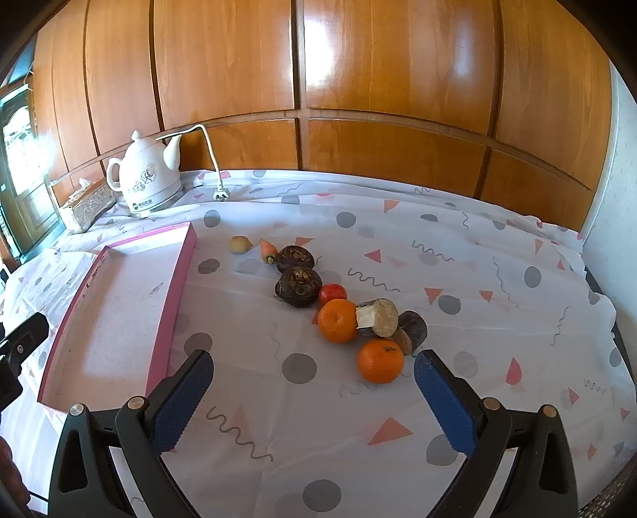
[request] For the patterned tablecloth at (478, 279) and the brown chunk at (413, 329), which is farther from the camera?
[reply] The patterned tablecloth is more distant.
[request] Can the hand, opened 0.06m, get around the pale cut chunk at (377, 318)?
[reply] Yes
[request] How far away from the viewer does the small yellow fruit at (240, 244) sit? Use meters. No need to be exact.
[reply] 0.32m.
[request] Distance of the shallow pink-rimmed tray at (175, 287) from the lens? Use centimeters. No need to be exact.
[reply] 25cm.
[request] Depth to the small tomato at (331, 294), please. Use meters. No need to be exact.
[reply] About 0.25m.
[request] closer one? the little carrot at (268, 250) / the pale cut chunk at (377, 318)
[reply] The nearer one is the pale cut chunk.
